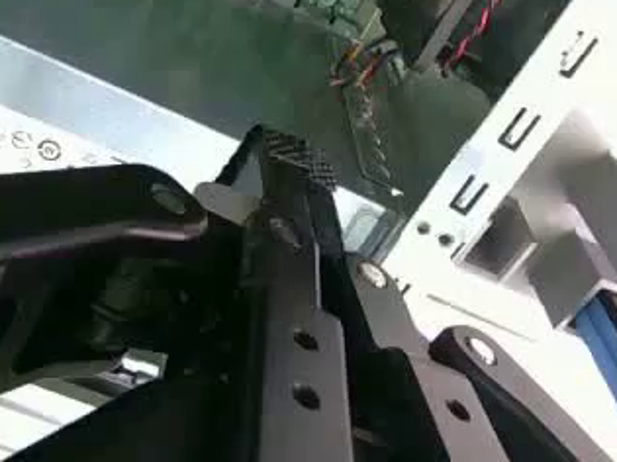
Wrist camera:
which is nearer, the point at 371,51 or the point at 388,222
point at 388,222
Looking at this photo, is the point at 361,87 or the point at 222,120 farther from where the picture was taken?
point at 361,87
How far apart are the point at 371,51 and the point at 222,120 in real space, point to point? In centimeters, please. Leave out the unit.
11.0
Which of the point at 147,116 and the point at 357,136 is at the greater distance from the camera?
point at 357,136
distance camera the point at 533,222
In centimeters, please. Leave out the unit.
41.8
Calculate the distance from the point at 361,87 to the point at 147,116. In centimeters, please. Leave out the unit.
10.9
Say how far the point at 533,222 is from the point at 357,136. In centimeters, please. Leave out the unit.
18.9
